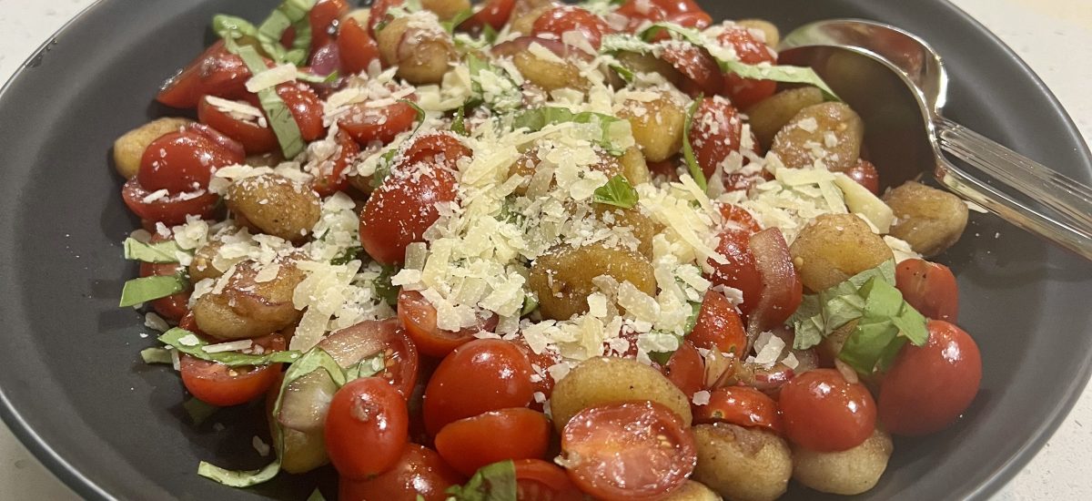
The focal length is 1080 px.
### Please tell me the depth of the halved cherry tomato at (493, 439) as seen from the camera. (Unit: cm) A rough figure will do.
22

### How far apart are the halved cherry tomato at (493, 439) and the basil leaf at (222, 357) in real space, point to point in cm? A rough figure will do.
7

